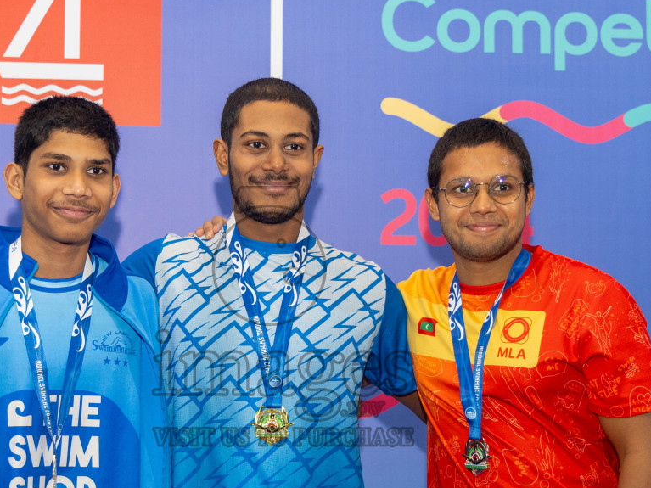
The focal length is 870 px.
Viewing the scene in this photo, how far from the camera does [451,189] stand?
2.05m

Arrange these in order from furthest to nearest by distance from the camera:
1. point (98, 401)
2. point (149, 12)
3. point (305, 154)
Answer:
point (149, 12) > point (305, 154) > point (98, 401)

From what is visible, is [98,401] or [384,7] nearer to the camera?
[98,401]

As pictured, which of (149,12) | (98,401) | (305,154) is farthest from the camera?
(149,12)

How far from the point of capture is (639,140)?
314 centimetres

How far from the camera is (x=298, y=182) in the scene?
2.05 metres

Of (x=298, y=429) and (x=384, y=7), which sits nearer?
(x=298, y=429)

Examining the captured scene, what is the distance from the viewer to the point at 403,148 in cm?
302

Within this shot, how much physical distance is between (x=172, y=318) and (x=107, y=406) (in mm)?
304

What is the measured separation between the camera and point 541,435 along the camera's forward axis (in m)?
1.91

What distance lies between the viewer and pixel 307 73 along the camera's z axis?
3.00m

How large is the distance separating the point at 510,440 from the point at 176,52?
1756 millimetres

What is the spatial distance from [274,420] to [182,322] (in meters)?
0.31

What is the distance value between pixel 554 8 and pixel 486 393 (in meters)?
1.72

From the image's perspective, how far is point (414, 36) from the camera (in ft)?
10.0

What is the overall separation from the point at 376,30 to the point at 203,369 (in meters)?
1.56

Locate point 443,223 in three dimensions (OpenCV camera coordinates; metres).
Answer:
(0.27, -0.05, 2.06)

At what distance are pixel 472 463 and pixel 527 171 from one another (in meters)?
0.70

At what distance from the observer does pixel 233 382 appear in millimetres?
1927

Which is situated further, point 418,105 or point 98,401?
point 418,105

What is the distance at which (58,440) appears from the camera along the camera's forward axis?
1.71m

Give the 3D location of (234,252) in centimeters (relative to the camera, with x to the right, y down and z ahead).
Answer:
(-22, 2, 207)

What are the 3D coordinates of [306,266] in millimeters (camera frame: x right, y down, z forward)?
(-46, 55, 2105)
